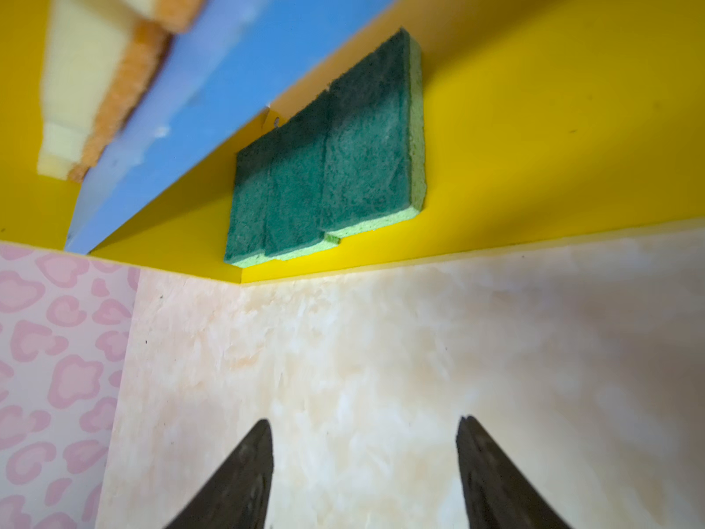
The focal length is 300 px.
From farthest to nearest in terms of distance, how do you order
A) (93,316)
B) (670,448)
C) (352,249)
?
(93,316) → (352,249) → (670,448)

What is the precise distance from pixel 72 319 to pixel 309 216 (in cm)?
67.8

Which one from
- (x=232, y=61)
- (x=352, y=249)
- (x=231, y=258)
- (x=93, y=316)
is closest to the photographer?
(x=232, y=61)

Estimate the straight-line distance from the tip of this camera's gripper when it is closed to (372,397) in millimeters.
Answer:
99

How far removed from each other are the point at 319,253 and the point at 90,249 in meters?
0.152

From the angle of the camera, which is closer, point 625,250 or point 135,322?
point 625,250

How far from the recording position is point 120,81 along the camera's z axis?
0.091m

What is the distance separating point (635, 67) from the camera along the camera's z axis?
117mm

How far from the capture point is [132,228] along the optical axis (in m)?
0.246

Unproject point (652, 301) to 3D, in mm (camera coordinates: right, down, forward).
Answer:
(116, 13, 109)

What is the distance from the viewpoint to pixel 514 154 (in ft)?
0.473

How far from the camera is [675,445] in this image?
98mm

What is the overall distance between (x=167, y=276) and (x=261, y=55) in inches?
21.83

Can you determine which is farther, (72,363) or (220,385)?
(72,363)

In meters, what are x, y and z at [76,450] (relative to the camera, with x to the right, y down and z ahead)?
(-0.521, 0.328, 0.576)

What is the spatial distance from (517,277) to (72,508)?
0.829 metres

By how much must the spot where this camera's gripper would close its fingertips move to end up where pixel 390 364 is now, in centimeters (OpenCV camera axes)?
(2.1, 0.8, 9.0)

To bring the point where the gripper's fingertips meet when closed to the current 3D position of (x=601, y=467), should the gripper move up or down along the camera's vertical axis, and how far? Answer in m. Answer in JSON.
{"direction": "down", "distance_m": 0.023}

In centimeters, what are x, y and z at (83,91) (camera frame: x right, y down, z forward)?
(-8.5, -5.2, 9.8)

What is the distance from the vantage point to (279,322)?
0.273m

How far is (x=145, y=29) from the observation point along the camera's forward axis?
0.075 m

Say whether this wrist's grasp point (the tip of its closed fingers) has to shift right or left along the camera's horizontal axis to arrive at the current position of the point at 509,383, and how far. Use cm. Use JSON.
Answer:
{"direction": "right", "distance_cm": 7.2}

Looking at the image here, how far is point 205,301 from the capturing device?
39.0 centimetres

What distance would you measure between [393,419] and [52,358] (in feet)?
2.374

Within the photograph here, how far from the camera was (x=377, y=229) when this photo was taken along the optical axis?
0.197 metres

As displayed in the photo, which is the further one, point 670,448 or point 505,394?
point 505,394

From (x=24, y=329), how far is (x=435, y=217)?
77.2cm
